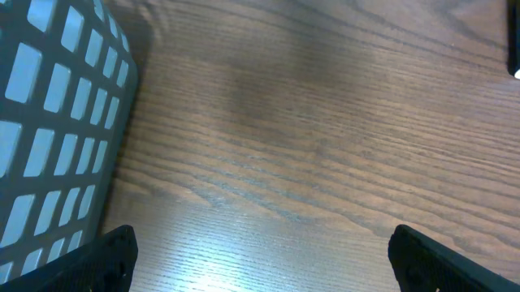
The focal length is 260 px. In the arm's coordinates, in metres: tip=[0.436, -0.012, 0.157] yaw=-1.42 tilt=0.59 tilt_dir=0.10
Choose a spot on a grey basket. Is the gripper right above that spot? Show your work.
Grey basket: at (69, 69)
Spot straight below the gripper: (255, 203)
Gap right in the picture ~ -0.108 m
Gap up in the picture ~ 0.083 m
Picture right, in the arm's axes = (cos(yaw), sin(yaw)) = (cos(-1.42), sin(-1.42)) = (0.150, -0.989)
Picture up, in the arm's axes = (-sin(yaw), cos(yaw)) = (0.989, 0.150)
Move = gap right * picture right + gap up * picture up = -0.108 * (0.150, -0.989) + 0.083 * (0.989, 0.150) = (0.066, 0.119) m
New position = tip + move = (0.436, -0.012) + (0.066, 0.119) = (0.502, 0.107) m
Length of the move = sqrt(0.066**2 + 0.119**2) = 0.136 m
Lined up (within 0.02 m)? 0.136 >= 0.02, so no
